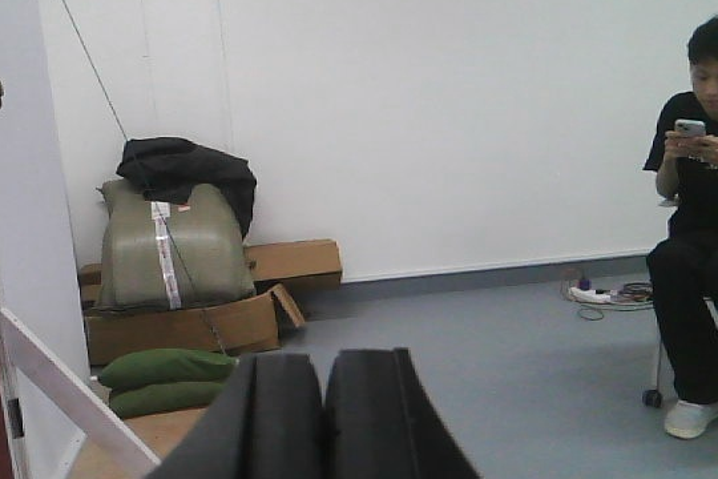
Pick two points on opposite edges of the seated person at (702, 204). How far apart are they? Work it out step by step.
Actual span ≈ 116.5 cm
Edge pixels: (702, 24), (702, 434)
Span in pixels = 434 - 24 = 410 px
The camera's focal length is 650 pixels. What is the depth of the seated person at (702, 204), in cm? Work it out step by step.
Distance = focal length · actual span / span in pixels = 650 · 116.5 / 410 = 184.7 cm
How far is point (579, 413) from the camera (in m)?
2.106
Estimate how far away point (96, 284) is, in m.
2.982
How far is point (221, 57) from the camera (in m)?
3.113
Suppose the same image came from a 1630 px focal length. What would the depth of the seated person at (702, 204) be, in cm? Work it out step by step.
Distance = focal length · actual span / span in pixels = 1630 · 116.5 / 410 = 463.2 cm
